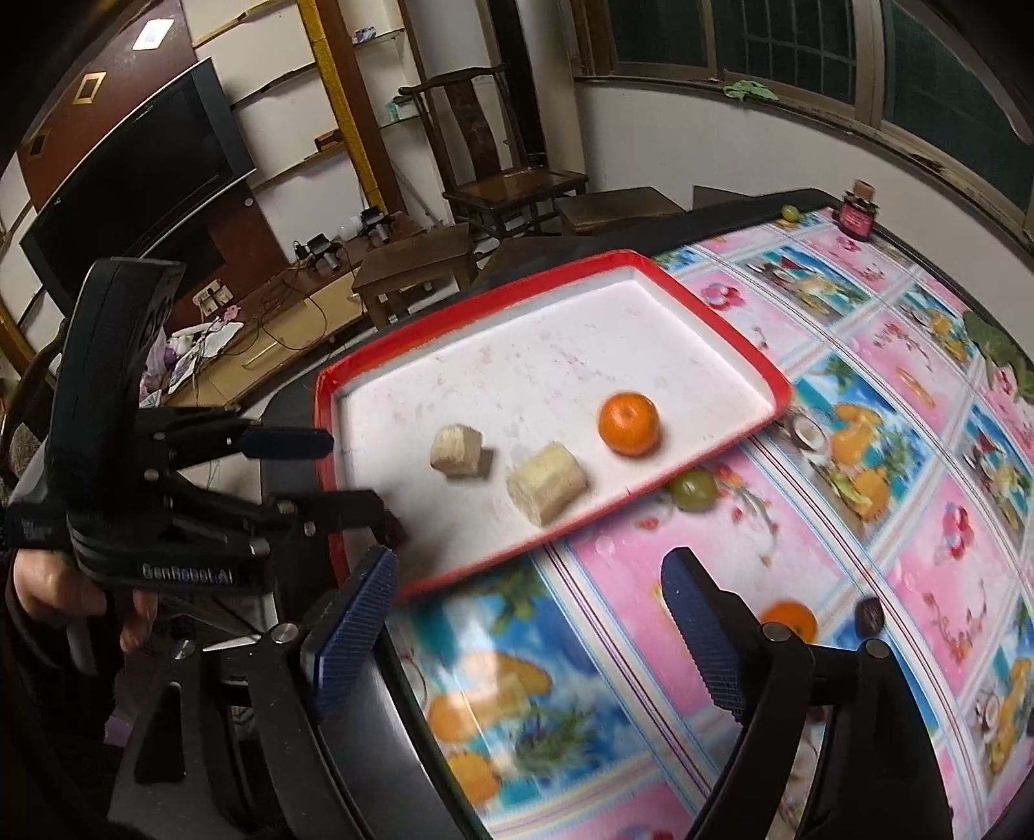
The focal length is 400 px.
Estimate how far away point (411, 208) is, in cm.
173.4
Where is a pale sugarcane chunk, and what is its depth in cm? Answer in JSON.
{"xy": [550, 479], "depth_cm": 20.8}
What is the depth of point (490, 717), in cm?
16.6
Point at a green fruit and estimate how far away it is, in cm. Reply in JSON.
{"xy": [695, 491], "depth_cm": 20.3}
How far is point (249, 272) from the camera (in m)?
1.49
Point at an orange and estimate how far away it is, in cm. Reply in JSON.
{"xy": [630, 424], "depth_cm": 21.6}
